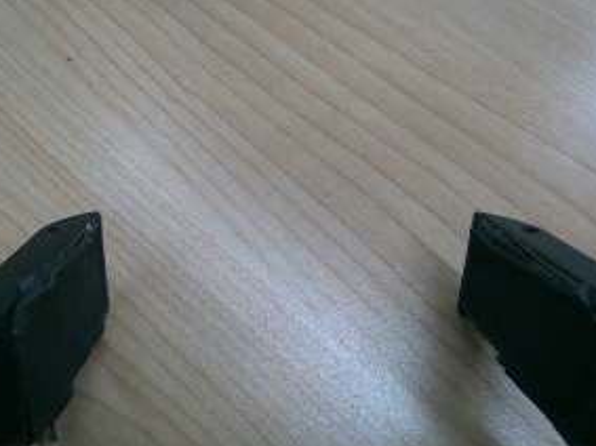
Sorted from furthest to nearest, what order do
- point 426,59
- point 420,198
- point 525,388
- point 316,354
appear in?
1. point 426,59
2. point 420,198
3. point 316,354
4. point 525,388

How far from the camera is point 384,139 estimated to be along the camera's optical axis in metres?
0.127

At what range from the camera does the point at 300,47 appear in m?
0.141

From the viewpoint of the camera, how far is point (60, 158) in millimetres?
115

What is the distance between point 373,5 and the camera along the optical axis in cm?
15.3

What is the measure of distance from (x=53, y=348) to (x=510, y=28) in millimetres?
159

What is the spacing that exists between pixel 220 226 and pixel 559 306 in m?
0.070

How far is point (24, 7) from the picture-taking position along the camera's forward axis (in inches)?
5.51

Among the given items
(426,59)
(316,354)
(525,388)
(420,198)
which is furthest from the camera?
(426,59)

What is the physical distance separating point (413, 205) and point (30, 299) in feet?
0.294

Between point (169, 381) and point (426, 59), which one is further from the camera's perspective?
point (426, 59)

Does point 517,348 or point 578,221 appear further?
point 578,221

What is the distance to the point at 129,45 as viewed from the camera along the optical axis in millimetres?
136

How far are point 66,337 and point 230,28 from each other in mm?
110

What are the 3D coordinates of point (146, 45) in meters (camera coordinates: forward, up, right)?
(0.136, 0.055, -0.047)

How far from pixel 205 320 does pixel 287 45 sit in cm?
8.9

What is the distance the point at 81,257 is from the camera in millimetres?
73

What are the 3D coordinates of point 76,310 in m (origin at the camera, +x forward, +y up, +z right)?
(0.072, -0.015, -0.037)

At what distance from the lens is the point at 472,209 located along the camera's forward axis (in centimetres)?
12.0

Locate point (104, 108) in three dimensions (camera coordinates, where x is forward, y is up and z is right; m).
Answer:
(0.123, 0.033, -0.055)

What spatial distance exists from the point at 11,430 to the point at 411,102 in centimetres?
12.2

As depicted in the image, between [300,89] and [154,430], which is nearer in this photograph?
[154,430]

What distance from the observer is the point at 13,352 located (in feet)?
0.182
